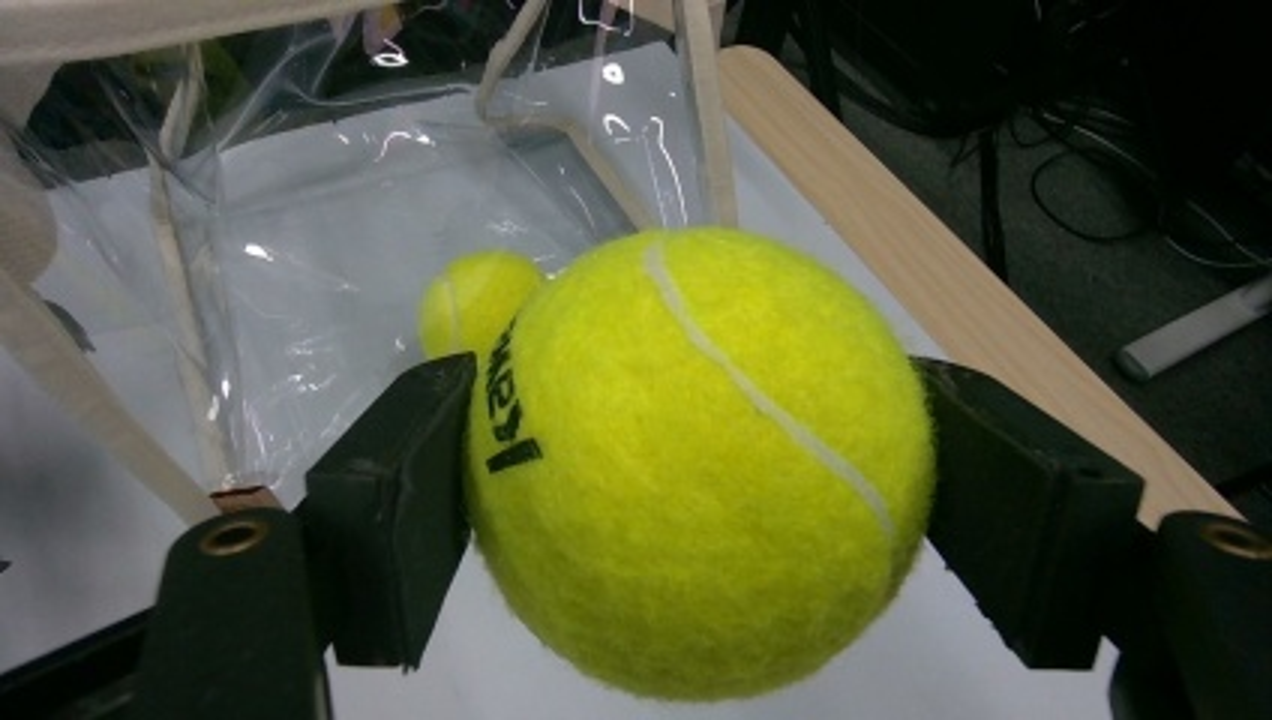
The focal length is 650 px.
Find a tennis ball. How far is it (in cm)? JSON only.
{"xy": [700, 481], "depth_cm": 6.9}
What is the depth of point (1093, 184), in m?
1.47
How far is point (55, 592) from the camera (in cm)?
25.5
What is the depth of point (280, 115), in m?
0.38
